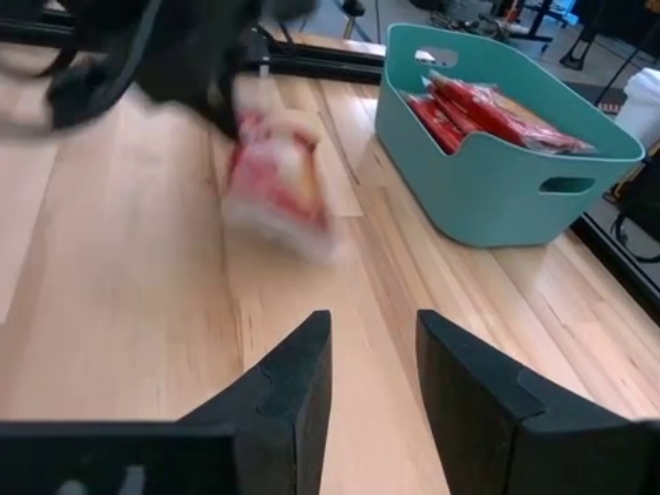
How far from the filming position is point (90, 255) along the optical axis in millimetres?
325

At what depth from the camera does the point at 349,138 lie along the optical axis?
54.1cm

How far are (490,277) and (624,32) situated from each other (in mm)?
4947

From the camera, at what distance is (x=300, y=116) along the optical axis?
0.553 metres

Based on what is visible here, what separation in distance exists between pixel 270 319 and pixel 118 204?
0.543ft

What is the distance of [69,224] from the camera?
0.342 meters

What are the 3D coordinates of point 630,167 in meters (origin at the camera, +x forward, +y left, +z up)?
(0.388, -0.265, 0.071)

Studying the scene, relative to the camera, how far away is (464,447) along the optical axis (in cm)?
7.7

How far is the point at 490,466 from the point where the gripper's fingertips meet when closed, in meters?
0.046

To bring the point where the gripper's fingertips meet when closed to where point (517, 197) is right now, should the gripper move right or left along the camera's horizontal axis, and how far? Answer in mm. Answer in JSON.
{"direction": "right", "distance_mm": 149}

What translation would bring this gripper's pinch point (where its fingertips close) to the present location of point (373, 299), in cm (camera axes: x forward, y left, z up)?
(24.7, -2.2, -2.2)

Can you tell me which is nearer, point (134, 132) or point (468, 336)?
point (468, 336)

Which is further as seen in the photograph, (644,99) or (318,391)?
(644,99)

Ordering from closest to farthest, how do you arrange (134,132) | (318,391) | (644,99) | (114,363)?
(318,391) < (114,363) < (134,132) < (644,99)

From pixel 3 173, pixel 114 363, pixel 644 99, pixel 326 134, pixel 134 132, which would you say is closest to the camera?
pixel 114 363

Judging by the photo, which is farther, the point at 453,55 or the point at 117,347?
the point at 453,55

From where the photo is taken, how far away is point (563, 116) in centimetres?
48.4

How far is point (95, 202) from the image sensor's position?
365mm

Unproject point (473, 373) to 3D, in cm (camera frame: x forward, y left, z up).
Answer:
(7.2, -2.3, -2.0)

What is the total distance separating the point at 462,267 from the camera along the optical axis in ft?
1.348

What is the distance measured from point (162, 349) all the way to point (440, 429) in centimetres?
23.4

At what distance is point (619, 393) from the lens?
1.124 ft

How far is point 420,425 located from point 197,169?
0.981ft

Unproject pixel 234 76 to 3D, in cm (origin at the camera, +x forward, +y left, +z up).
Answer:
(30.2, 6.4, 11.5)

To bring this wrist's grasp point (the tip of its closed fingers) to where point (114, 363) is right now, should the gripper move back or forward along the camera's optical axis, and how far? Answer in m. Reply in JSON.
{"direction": "forward", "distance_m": 0.160}

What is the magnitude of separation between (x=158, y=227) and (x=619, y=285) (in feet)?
1.456

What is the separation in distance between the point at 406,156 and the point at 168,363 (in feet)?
1.051
